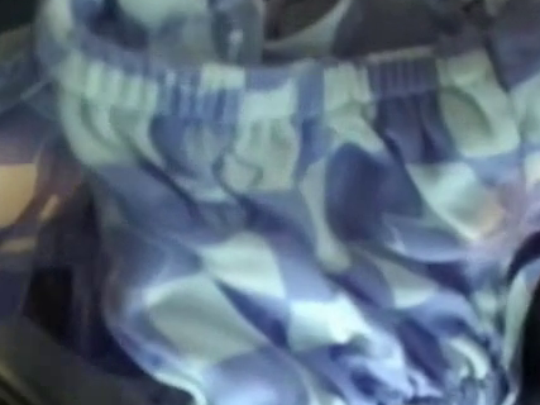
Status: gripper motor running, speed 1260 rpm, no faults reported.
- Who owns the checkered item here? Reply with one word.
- Unknown
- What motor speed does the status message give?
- 1260 rpm
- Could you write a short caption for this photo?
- A blurry close-up of checkered fabric with a gathered elastic band.
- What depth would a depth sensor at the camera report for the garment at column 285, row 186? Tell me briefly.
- 11.9 cm from the camera.
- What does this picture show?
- It shows a close, blurry view of a bunched-up piece of blue-purple and pale checkered clothing with a stretchy gathered edge.
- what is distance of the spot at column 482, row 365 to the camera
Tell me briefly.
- The depth is 13.8 cm.
